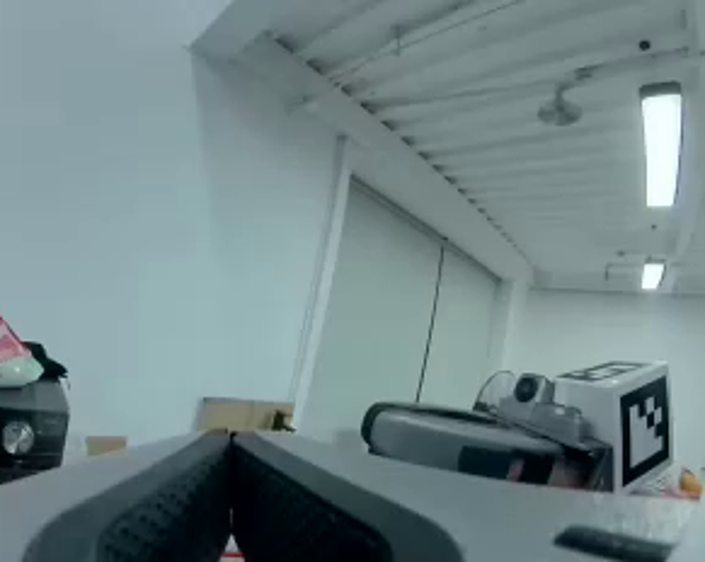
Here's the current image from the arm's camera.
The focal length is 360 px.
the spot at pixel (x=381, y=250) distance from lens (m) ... 3.10
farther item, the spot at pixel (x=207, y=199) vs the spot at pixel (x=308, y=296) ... spot at pixel (x=308, y=296)
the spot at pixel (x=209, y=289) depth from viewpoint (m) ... 1.68
